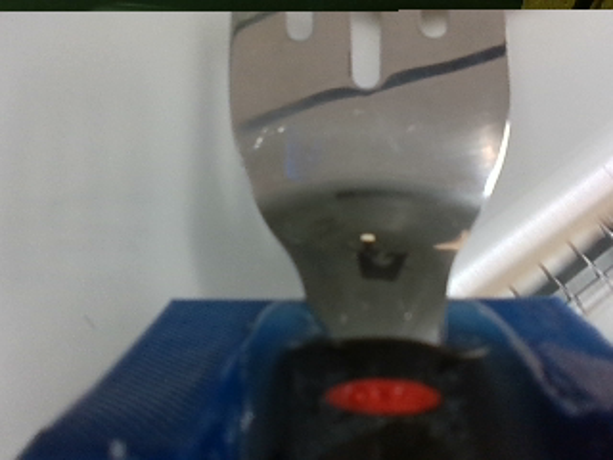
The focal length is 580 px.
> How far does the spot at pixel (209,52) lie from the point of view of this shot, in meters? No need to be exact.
0.19m.
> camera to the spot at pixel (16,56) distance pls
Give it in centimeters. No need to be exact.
20cm.
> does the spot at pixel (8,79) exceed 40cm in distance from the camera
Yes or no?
No.
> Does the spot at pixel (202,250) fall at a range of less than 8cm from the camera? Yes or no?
No.
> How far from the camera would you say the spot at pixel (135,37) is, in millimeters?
197mm.
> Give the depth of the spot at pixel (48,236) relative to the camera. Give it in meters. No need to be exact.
0.17m.
